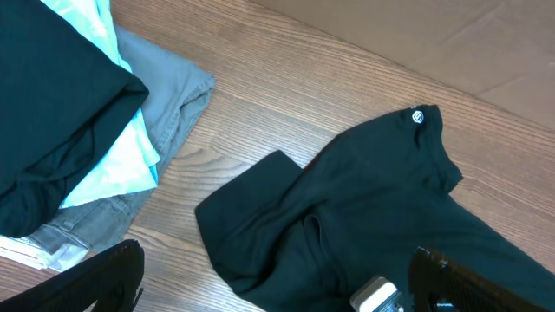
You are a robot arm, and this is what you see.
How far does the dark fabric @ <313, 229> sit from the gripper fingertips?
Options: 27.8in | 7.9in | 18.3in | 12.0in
12.0in
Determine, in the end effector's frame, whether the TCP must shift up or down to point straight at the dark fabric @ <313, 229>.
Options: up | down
down
